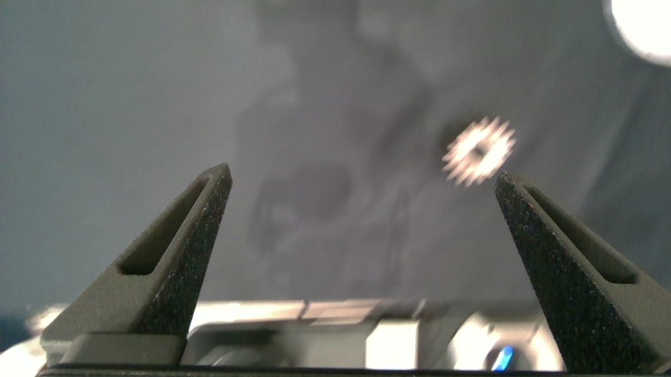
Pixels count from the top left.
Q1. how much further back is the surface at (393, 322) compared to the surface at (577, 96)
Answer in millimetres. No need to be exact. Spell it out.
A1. One hundred sixty-three millimetres

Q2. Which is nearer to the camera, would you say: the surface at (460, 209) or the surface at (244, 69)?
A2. The surface at (244, 69)

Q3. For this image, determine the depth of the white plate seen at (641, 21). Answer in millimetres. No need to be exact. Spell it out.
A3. Two hundred nineteen millimetres

